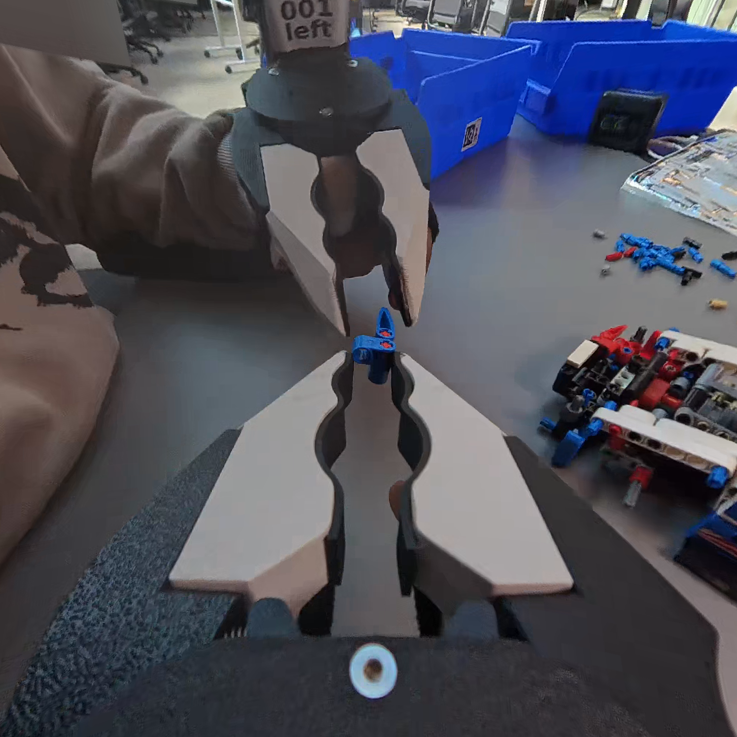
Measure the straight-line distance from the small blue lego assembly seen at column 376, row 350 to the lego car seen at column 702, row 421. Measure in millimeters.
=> 159 millimeters
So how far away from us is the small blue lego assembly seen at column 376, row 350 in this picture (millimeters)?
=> 141 millimeters
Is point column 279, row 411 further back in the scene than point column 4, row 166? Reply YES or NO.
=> NO
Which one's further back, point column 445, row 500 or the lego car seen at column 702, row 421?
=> the lego car seen at column 702, row 421
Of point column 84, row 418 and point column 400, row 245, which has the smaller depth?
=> point column 400, row 245
